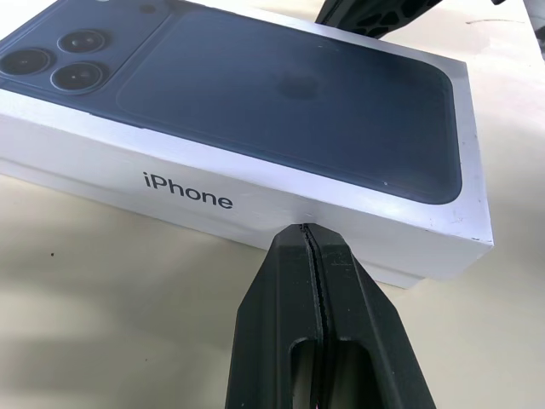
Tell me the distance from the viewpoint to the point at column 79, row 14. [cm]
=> 12.3 cm from the camera.
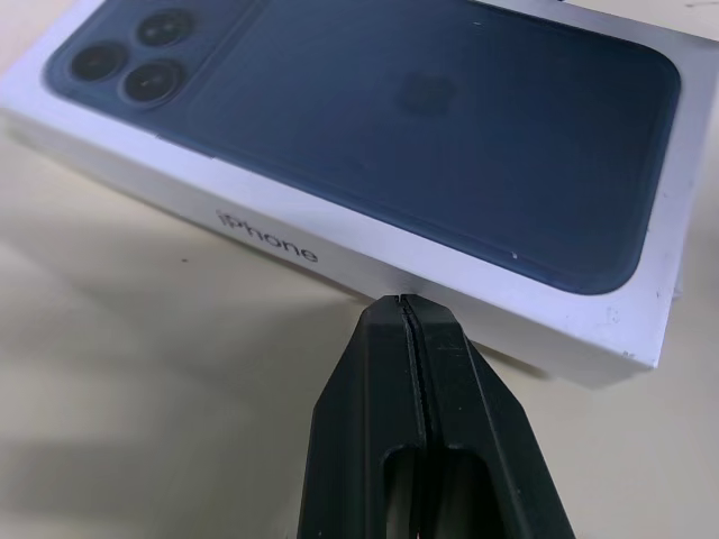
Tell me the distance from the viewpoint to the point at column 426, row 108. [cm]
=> 10.0 cm from the camera.
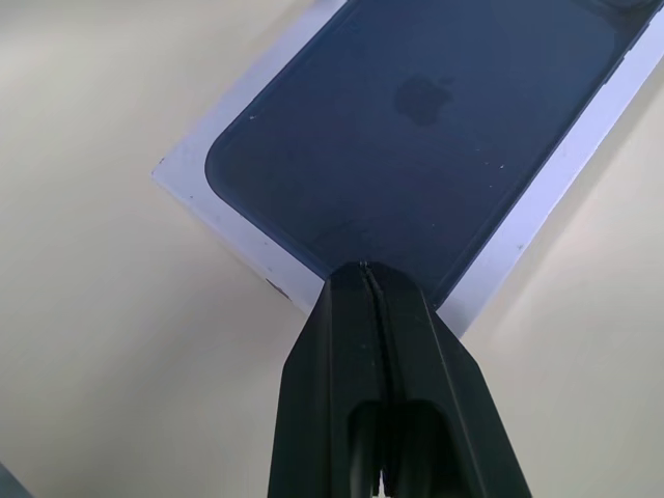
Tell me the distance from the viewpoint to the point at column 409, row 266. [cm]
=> 9.7 cm from the camera.
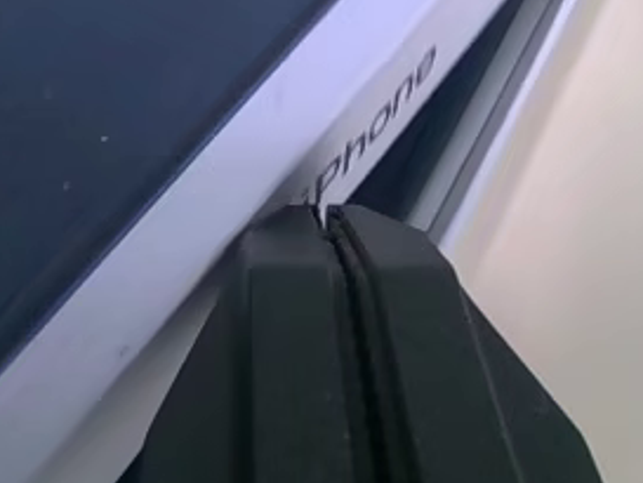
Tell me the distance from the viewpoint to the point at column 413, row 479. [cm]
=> 6.1 cm from the camera.
